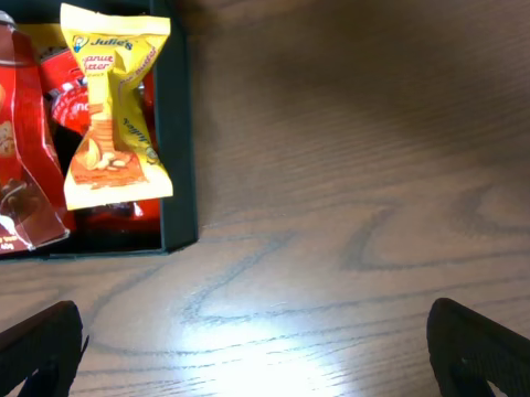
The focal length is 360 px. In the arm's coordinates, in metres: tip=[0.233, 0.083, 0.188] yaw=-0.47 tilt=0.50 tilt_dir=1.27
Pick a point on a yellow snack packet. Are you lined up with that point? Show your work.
Yellow snack packet: at (116, 174)
Going straight down, the gripper lands at: (273, 256)
Gap right in the image ≈ -0.088 m
Gap up in the image ≈ 0.055 m
Image right, in the arm's axes = (cos(yaw), sin(yaw)) = (cos(-0.47), sin(-0.47)) = (0.892, -0.453)
Image up, in the arm's axes = (-sin(yaw), cos(yaw)) = (0.453, 0.892)
Move = gap right × image right + gap up × image up = -0.088 × (0.892, -0.453) + 0.055 × (0.453, 0.892) = (-0.054, 0.089) m
Goal = tip + move = (0.233, 0.083) + (-0.054, 0.089) = (0.179, 0.172) m
Length of the move = √((-0.054)² + 0.089²) = 0.104 m
Lined up (within 0.02 m)? 0.104 ≥ 0.02, so no
